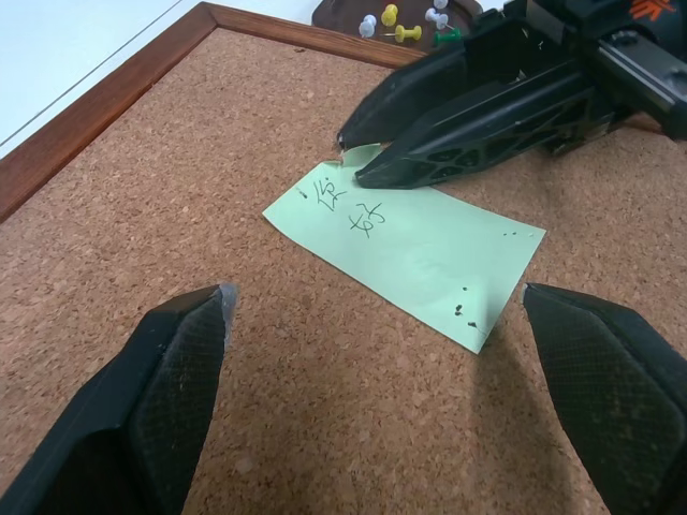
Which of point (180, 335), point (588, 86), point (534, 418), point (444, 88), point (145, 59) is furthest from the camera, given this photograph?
point (145, 59)

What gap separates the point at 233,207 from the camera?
0.443 ft

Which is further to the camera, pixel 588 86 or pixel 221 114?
pixel 221 114

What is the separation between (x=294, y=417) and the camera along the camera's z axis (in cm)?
9.7

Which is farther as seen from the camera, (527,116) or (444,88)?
(444,88)

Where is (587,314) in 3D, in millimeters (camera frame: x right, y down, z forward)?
(44, 10, 76)

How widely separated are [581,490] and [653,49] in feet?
0.364

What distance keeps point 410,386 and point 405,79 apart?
0.101 m

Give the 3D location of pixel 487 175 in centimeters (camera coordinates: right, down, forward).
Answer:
(5.3, -3.1, 15.5)

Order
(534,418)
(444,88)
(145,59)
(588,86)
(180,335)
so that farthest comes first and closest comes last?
(145,59)
(444,88)
(588,86)
(534,418)
(180,335)

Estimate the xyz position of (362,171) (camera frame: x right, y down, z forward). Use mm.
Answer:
(6, -29, 142)

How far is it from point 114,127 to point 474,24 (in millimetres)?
135

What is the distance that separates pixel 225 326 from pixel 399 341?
45 millimetres

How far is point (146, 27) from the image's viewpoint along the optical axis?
230 mm

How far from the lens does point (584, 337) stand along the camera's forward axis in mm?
76

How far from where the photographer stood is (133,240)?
4.88 inches

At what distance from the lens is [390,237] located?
0.132 meters

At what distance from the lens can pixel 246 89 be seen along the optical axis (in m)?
0.176

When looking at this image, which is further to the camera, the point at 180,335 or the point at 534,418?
the point at 534,418

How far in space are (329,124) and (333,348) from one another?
94 millimetres

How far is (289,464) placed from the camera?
0.091m

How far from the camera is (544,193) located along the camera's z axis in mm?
151
